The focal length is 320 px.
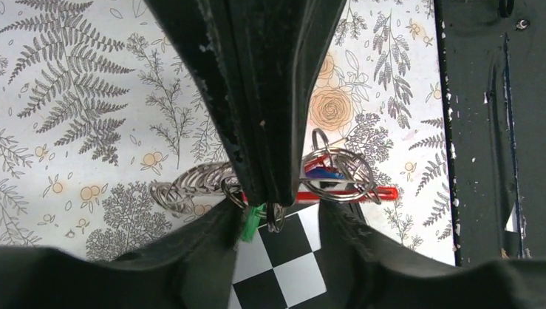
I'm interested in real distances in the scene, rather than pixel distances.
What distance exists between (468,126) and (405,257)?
0.888ft

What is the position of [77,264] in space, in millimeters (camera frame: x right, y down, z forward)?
(-25, 14, 40)

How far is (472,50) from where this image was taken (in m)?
0.30

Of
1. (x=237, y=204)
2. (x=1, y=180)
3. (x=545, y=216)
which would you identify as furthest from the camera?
(x=545, y=216)

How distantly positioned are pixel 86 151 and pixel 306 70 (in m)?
0.25

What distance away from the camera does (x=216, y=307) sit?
10.4 cm

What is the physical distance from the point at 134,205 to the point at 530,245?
368 millimetres

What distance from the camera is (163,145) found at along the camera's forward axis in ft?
0.91

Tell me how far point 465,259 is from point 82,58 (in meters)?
0.39

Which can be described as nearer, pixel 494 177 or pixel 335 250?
pixel 335 250

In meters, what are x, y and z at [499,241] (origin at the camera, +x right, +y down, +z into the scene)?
(0.216, 0.083, 0.291)

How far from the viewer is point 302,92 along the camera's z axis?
0.266 ft

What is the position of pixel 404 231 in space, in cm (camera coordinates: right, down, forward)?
(12.2, 7.1, 28.7)

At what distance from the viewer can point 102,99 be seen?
276 mm

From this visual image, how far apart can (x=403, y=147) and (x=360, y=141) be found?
0.04m

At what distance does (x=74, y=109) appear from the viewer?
27.5 centimetres

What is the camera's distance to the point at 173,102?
279mm

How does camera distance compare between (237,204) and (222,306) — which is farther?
(237,204)

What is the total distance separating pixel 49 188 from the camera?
0.27 m

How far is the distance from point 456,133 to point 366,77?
0.10m

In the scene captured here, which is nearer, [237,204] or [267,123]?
[267,123]

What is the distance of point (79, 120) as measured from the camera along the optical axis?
27.4 centimetres

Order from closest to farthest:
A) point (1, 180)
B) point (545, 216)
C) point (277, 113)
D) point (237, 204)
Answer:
point (277, 113) < point (237, 204) < point (1, 180) < point (545, 216)
